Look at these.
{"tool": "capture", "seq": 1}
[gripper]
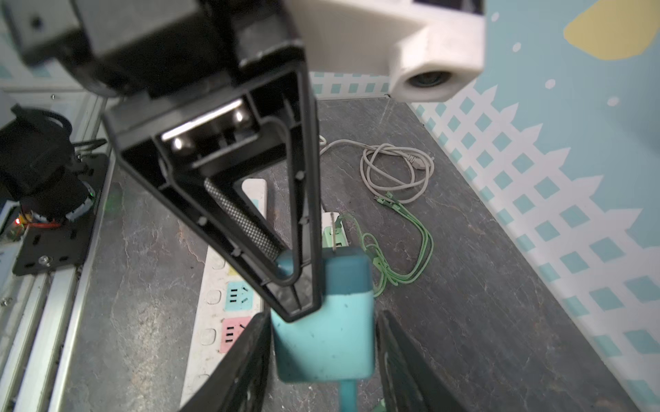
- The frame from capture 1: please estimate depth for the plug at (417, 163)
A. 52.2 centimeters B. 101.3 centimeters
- A
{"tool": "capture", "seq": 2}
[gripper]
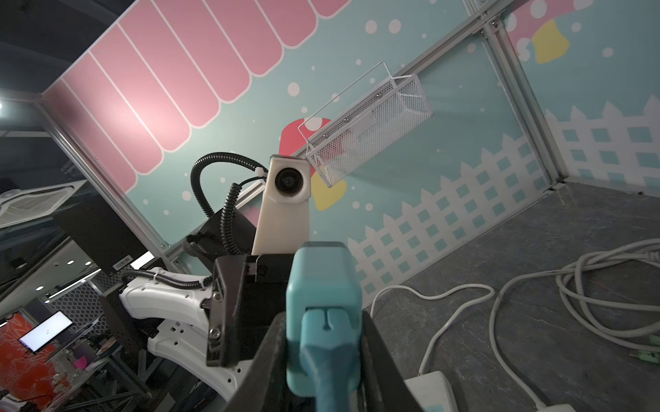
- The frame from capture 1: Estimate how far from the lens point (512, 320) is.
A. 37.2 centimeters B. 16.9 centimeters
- A
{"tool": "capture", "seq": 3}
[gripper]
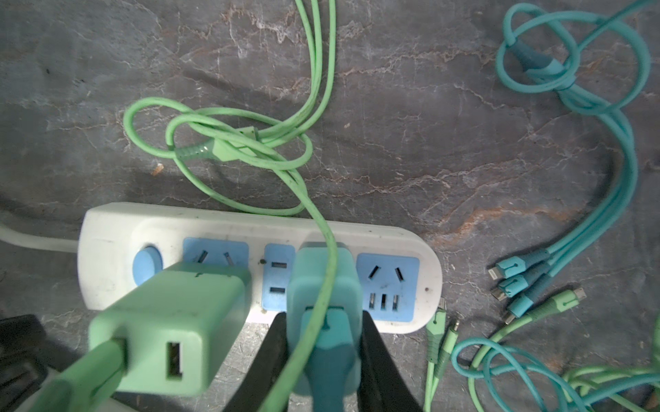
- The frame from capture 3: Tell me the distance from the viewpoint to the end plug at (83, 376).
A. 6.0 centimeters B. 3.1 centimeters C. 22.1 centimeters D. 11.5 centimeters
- A
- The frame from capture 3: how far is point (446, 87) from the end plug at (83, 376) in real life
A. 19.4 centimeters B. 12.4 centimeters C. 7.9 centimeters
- A
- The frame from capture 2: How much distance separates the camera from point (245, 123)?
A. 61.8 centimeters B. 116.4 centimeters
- A
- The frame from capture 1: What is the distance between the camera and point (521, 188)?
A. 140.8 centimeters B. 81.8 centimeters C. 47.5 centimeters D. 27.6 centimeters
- C
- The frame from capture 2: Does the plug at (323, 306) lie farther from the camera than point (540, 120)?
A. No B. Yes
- A
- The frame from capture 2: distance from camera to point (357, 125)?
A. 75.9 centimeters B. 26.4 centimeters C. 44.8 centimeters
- C
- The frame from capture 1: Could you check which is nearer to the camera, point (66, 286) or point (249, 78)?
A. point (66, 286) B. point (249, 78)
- B
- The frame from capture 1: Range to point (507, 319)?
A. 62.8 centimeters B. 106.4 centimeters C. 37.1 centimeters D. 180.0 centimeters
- C
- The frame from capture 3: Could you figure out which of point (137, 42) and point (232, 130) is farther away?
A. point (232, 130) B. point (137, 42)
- B
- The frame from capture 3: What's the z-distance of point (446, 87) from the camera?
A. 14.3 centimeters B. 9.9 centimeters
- A
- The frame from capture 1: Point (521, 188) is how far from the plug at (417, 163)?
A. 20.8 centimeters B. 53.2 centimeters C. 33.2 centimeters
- A
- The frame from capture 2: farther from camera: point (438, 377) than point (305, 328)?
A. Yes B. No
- A
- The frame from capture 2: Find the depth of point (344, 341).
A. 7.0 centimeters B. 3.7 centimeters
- A
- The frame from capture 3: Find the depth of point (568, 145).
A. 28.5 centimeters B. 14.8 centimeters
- B
